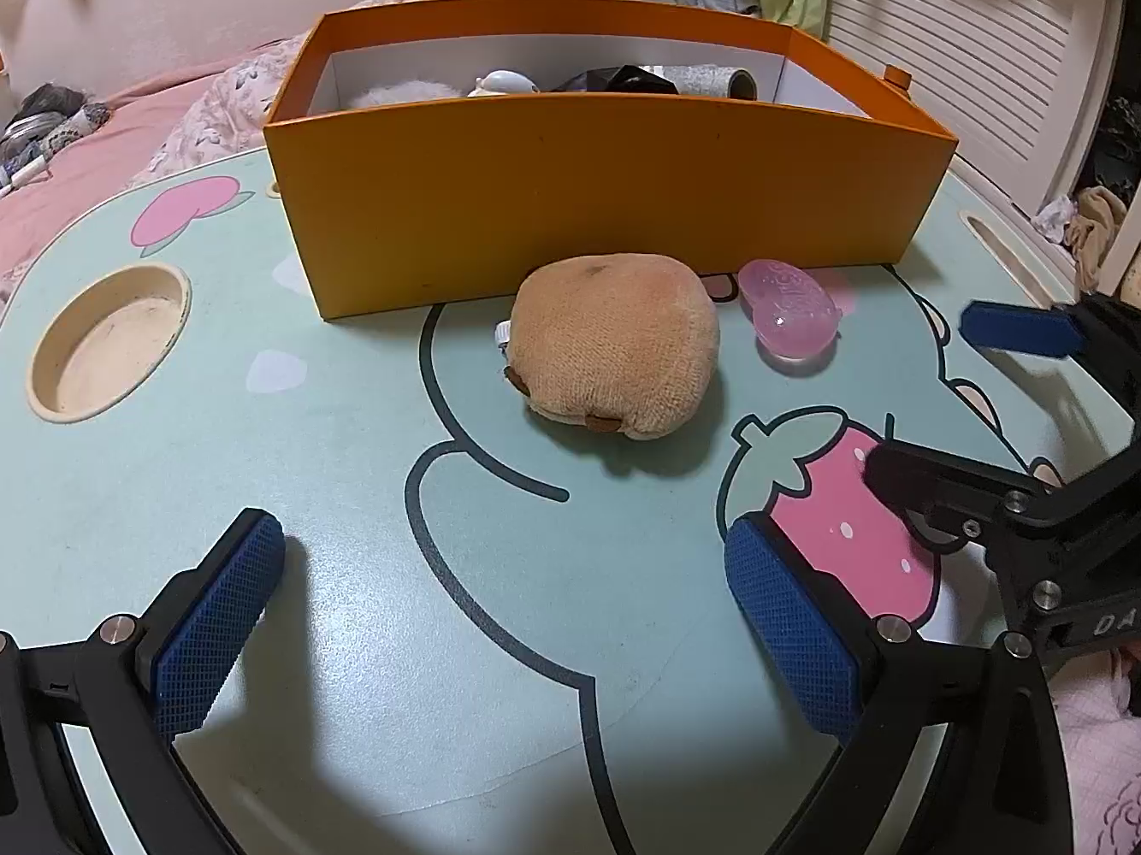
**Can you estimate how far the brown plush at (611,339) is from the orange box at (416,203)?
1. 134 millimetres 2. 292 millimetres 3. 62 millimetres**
3

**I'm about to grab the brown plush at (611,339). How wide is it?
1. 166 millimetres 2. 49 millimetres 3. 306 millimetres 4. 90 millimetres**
2

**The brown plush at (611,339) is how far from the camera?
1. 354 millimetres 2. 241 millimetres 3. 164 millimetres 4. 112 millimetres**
4

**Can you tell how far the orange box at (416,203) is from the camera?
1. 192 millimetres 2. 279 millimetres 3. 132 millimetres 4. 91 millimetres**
3

